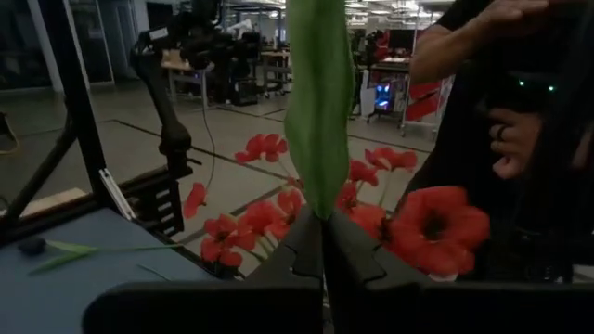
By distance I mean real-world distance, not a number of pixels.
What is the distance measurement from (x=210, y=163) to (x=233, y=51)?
273.9 cm

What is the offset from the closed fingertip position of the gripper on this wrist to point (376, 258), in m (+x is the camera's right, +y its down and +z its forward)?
(0.007, 0.001, -0.042)

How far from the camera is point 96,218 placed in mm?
762

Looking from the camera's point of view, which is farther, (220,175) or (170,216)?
(220,175)

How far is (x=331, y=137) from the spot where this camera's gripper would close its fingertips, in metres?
0.04

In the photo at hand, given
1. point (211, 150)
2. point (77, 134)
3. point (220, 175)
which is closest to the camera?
point (77, 134)

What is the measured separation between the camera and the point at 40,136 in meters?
3.88

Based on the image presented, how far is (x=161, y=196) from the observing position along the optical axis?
94.2cm

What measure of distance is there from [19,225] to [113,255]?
0.883 feet

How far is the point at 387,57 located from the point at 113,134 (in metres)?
4.05

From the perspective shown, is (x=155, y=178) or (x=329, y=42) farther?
(x=155, y=178)

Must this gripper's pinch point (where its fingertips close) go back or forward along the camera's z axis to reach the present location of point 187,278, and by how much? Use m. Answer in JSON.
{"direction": "forward", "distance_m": 0.472}

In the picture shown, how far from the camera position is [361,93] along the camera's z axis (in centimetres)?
464.5

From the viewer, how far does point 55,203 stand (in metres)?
0.80

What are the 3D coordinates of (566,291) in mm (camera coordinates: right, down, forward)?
(32, 14, 35)

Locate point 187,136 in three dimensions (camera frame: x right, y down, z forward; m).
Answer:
(-0.361, -0.107, 0.975)

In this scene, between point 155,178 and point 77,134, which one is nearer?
point 77,134

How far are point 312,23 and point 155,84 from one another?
3.146 ft

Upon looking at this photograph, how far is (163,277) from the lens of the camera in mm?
583

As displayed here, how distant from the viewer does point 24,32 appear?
4649 mm

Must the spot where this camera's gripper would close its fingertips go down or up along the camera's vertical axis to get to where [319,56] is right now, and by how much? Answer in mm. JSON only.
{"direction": "up", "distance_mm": 49}

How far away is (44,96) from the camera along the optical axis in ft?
17.20

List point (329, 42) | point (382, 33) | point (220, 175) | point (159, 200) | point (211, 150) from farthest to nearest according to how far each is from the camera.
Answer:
point (382, 33) → point (211, 150) → point (220, 175) → point (159, 200) → point (329, 42)

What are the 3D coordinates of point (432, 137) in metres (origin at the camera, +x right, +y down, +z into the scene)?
(1.789, -0.431, 4.025)

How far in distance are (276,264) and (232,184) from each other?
9.382ft

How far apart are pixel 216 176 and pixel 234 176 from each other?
0.17 m

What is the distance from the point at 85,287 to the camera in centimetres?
55.2
